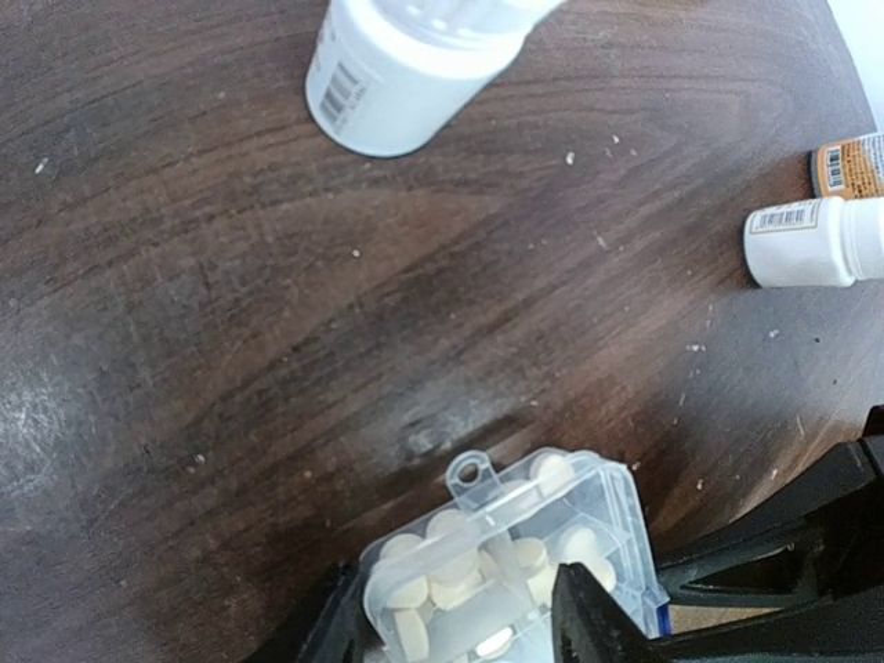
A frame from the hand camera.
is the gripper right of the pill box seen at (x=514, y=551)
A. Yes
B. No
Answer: B. No
